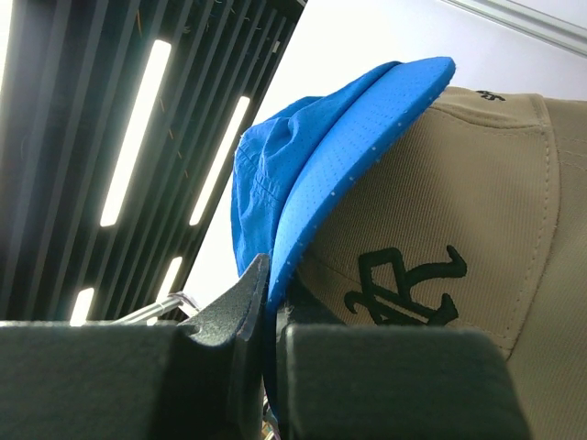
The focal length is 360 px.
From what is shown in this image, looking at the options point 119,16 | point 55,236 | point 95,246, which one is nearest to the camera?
point 119,16

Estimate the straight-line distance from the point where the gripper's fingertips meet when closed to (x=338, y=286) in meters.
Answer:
0.029

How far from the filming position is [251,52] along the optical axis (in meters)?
2.664

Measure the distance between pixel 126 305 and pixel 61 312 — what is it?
25.36 inches

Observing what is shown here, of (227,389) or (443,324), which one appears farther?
(443,324)

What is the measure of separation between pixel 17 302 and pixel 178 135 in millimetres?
1420

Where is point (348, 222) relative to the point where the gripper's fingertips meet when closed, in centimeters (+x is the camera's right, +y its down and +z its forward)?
(3.1, -1.8, 0.1)

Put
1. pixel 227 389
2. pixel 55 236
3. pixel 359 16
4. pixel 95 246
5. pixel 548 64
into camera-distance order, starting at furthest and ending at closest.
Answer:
pixel 95 246 > pixel 55 236 > pixel 359 16 > pixel 548 64 > pixel 227 389

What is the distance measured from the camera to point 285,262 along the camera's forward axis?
0.104 metres

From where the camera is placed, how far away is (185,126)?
2.477 m

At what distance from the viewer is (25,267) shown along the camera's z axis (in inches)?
79.67

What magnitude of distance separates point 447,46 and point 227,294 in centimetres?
78.6

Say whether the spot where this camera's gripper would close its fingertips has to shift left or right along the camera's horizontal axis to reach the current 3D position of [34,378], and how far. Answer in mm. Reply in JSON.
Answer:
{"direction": "left", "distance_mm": 16}

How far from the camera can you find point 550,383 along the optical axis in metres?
0.109

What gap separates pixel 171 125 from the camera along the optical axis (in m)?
2.393

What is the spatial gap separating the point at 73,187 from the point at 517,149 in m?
2.301

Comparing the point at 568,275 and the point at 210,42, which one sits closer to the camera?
the point at 568,275

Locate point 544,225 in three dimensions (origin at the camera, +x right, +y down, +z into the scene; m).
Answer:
(0.091, 0.003, 0.127)

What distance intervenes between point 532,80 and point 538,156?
0.666m

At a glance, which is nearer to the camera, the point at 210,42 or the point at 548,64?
the point at 548,64

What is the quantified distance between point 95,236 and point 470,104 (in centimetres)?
258.6

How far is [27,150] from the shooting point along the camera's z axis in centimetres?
163.2

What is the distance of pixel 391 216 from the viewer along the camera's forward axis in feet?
0.479

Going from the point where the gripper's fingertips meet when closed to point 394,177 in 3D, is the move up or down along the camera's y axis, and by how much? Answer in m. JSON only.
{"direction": "up", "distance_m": 0.036}

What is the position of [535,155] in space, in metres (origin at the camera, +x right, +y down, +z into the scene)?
(0.098, -0.025, 0.141)

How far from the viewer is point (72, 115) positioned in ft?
5.672

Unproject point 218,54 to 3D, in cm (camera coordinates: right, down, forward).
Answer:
(-49.8, -112.5, 244.6)
